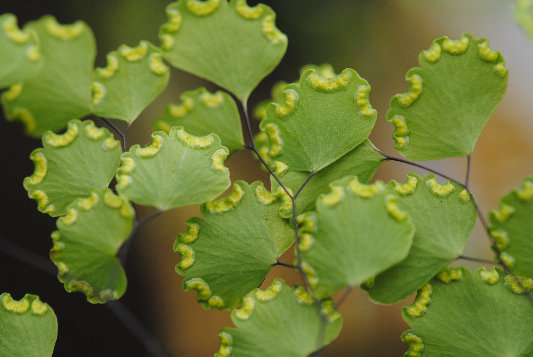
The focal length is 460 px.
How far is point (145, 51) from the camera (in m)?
0.058
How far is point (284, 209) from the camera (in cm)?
5.7
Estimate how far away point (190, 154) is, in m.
0.053
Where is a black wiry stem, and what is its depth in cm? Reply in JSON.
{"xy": [296, 235], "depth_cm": 5.4}
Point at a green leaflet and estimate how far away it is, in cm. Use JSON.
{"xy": [428, 237], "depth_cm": 5.4}
